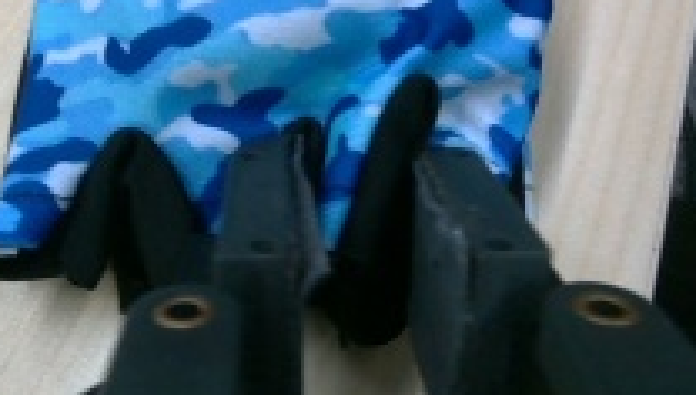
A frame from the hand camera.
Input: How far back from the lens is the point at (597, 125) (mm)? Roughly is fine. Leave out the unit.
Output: 125
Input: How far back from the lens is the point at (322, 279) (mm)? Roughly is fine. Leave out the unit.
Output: 89
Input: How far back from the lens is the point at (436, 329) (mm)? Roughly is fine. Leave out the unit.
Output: 82
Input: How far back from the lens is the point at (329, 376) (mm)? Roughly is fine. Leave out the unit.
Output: 106
